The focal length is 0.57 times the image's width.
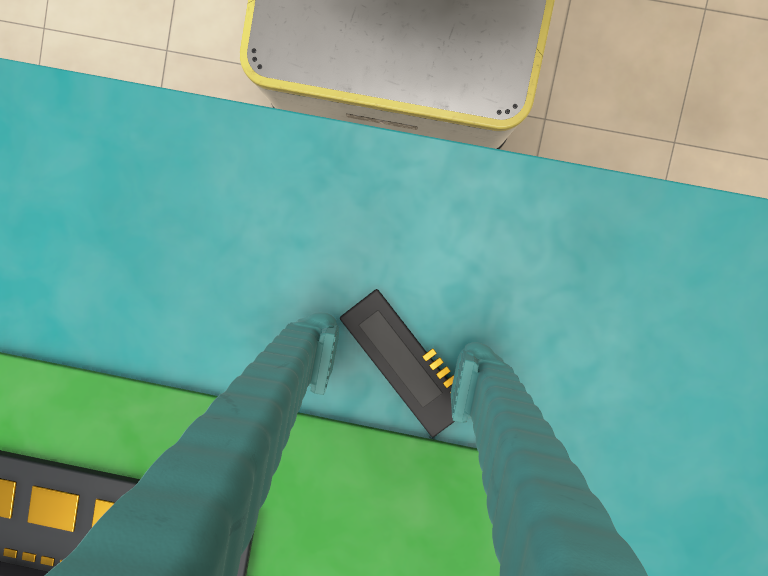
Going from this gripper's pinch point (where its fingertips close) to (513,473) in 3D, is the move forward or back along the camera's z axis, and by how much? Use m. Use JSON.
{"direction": "back", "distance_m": 0.164}

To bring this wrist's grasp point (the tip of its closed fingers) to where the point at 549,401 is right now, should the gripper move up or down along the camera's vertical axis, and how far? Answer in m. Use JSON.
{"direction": "down", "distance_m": 0.030}

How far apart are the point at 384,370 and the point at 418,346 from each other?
30 mm

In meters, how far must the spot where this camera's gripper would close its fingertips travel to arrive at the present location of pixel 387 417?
0.050

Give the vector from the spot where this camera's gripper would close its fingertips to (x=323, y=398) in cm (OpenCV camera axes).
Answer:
(-5.1, 2.9, 2.7)

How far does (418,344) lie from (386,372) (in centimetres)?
3.0

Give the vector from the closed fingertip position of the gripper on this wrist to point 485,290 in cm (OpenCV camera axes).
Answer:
(6.5, -4.9, 1.8)

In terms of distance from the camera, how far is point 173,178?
32.0cm

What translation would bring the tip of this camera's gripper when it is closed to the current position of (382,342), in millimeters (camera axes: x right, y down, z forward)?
(-8, -13, 17)

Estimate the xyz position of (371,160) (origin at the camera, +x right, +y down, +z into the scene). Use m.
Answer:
(-0.009, -0.089, 0.314)

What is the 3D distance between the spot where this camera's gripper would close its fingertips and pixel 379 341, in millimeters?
24

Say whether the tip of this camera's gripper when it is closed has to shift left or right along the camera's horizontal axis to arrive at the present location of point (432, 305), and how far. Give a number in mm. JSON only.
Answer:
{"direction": "right", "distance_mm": 27}

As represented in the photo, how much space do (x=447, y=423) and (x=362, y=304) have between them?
0.104 m

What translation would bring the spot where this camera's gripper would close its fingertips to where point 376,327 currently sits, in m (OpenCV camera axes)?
(-0.012, -0.023, 0.017)

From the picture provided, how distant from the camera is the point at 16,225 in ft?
1.071

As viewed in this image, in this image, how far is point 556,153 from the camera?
3.397ft

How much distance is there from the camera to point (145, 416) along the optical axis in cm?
32.4

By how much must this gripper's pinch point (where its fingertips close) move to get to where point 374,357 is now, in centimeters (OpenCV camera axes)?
(-1.4, -0.2, 2.0)

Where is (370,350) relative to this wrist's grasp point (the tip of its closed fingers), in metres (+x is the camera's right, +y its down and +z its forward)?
(-0.017, -0.007, 0.019)

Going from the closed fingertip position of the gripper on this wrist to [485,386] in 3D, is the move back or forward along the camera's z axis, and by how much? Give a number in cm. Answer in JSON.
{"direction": "back", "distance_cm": 6.6}
